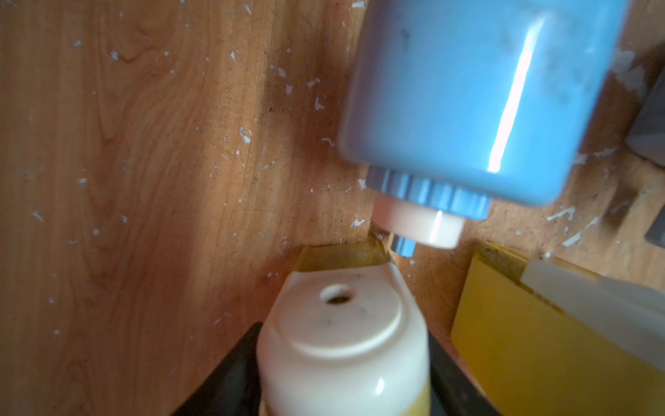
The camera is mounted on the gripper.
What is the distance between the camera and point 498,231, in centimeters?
13.0 centimeters from the camera.
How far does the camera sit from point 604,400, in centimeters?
Point 604,400 sits about 6.6 centimeters away.
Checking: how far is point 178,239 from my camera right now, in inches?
Roughly 5.1 inches.
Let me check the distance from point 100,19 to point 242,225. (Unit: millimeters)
About 119 millimeters.
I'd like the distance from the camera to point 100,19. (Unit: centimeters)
I'd say 11.6 centimeters.
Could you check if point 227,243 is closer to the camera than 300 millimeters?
Yes
